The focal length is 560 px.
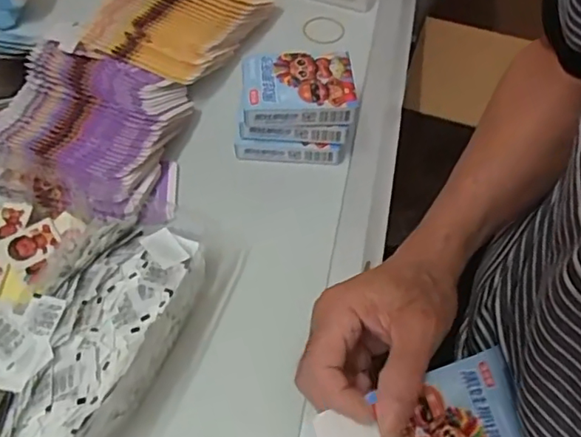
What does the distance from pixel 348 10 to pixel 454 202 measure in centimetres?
32.4

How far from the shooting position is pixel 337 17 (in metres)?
0.619

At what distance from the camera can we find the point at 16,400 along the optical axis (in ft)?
1.079

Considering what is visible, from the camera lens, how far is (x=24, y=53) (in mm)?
507

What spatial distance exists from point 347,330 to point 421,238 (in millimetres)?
89

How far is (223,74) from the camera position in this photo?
21.66 inches

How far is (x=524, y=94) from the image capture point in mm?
408

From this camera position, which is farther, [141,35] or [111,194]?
[141,35]

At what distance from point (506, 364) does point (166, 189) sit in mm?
298

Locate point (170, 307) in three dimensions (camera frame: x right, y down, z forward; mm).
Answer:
(-78, 58, 360)

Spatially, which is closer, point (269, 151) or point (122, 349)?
point (122, 349)

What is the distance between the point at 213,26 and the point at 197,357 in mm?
321

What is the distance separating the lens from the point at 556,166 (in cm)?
40.2

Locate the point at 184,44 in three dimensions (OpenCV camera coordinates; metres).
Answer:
(-0.100, -0.163, 0.527)

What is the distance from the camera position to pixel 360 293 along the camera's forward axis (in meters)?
0.335

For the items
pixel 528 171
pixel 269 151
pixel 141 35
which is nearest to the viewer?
pixel 528 171

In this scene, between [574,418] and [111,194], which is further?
[111,194]

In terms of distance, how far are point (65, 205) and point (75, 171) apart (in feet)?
0.096

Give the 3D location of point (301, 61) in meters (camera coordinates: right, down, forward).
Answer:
(0.009, -0.132, 0.470)

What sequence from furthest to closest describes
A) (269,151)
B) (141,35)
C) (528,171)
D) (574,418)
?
1. (141,35)
2. (269,151)
3. (528,171)
4. (574,418)

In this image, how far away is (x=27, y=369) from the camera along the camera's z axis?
1.104 feet

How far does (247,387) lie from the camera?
56.9cm

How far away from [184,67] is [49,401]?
1.021ft
